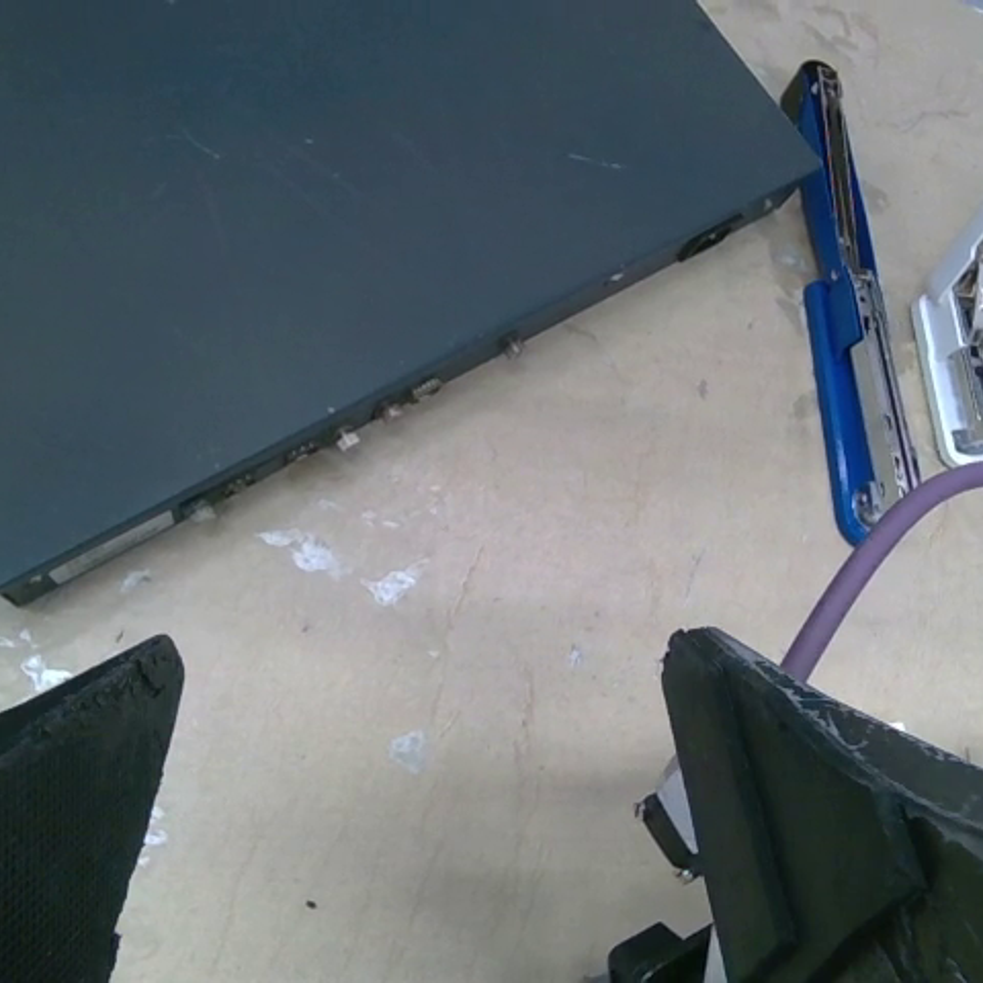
**gripper pushed 56 centimeters where it points... still short of the dark flat equipment case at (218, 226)? Answer in JSON.**
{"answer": false}

**Does the blue stapler lie on the left-hand or right-hand side of the gripper? Answer in JSON.**
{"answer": "right"}

**Relative to my fingertips, how far to the side is the dark flat equipment case? [centimetres] Round it. Answer in JSON. Count right as positive.**
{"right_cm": -10}

**How far does the hand have to reach forward to get level with the blue stapler? [centimetres] Round it. Answer in JSON.**
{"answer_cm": 29}

